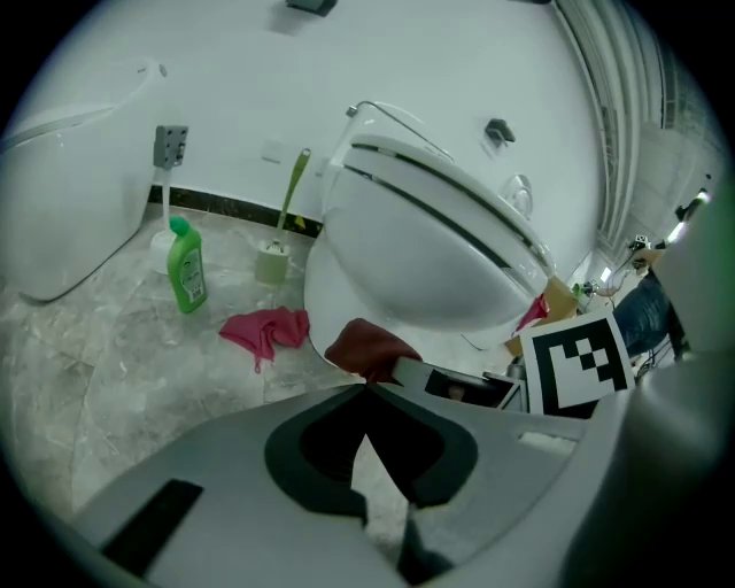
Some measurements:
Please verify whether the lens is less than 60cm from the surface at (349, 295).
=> Yep
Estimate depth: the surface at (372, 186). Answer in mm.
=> 160
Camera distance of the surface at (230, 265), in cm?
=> 48.8
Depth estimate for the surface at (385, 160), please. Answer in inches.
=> 5.6
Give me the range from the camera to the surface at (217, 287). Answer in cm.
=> 40.8
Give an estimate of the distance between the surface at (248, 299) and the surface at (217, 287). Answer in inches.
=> 4.0
